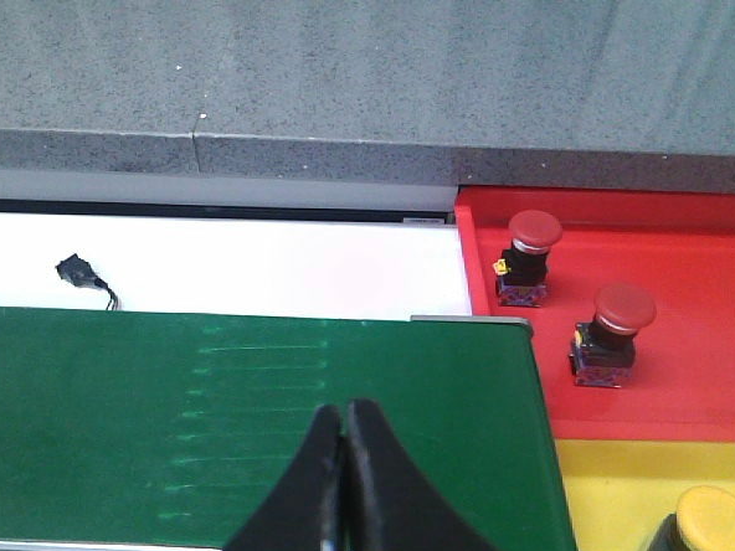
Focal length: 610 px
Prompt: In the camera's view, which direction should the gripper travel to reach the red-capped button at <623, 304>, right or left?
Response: right

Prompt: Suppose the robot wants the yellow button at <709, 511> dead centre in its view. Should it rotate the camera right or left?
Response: right

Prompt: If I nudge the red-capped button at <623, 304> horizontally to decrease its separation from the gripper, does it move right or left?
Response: left

